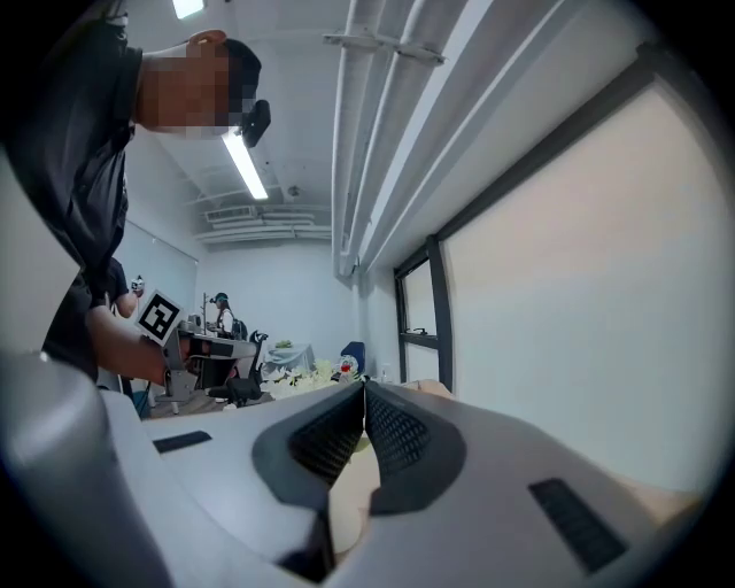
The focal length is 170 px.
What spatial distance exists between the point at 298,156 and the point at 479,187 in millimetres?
2145

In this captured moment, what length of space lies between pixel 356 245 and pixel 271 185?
1.56 metres

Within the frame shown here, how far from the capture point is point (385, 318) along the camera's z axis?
6.881 ft

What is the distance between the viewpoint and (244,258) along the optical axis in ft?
9.02

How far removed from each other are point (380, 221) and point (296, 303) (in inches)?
78.91

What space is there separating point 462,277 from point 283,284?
269.1 centimetres

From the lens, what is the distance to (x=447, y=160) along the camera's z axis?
25.89 inches

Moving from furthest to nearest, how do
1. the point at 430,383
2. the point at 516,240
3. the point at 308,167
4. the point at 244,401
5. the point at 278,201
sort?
1. the point at 278,201
2. the point at 308,167
3. the point at 244,401
4. the point at 430,383
5. the point at 516,240

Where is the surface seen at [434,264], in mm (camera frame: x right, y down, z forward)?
(536, -254, 1297)

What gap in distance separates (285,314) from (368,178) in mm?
2454

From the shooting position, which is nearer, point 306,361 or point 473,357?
point 473,357

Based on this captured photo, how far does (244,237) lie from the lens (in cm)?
256.9

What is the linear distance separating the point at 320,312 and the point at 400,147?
2518mm

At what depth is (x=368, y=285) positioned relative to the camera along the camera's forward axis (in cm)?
262.6

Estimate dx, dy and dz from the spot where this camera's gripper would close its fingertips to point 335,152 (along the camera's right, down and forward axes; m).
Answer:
(-0.151, -0.810, 0.639)

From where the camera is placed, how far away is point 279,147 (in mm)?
1574

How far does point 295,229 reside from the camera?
2.64 metres

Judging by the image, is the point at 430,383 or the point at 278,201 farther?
the point at 278,201

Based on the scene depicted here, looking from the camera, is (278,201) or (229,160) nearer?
(229,160)

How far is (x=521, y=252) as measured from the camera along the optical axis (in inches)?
25.40

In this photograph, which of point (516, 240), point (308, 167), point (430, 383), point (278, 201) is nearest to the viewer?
point (516, 240)

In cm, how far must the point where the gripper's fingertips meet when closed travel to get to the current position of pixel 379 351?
212.5

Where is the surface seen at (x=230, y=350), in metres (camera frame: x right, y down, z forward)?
(-0.206, 0.082, 0.218)

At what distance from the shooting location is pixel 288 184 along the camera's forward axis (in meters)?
2.17

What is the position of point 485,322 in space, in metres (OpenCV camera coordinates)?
(0.698, 0.147, 0.899)

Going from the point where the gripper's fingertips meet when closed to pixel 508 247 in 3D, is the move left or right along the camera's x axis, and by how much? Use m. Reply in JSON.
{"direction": "right", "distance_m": 0.726}

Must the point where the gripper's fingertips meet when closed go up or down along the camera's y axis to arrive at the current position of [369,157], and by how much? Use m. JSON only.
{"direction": "up", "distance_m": 0.811}
